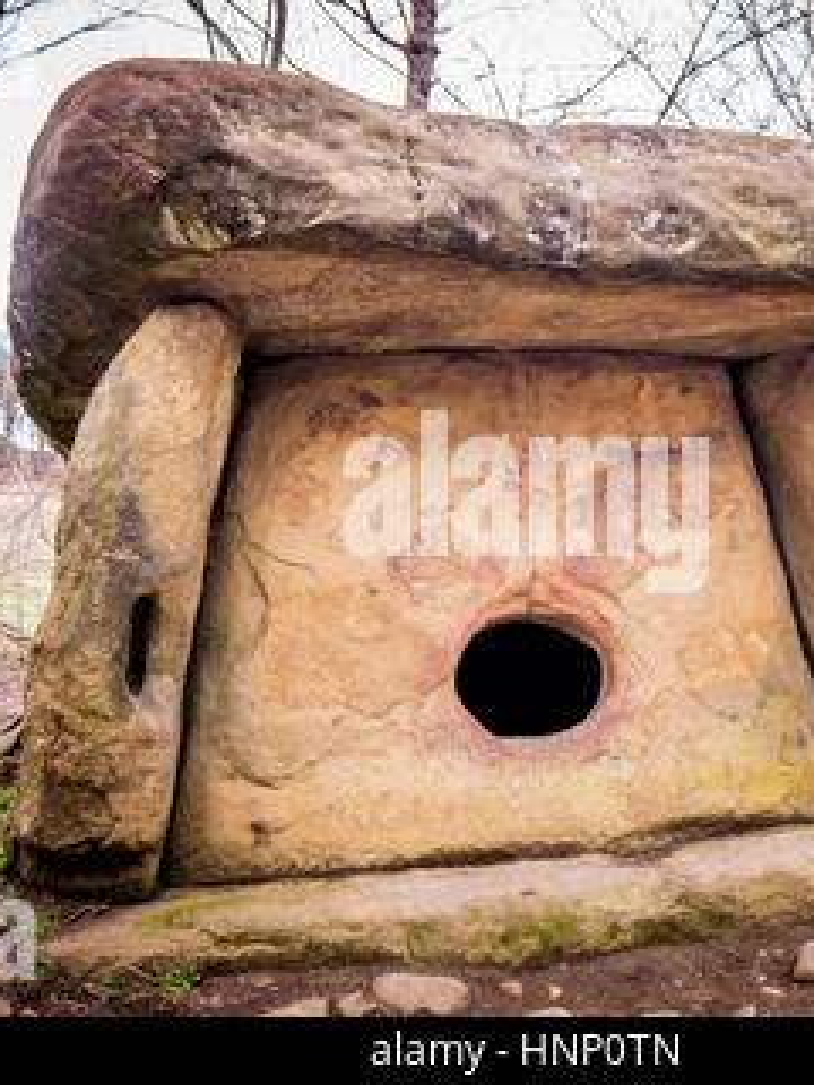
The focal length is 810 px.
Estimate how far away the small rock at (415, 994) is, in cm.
170.0
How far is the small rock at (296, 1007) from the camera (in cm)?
163.8
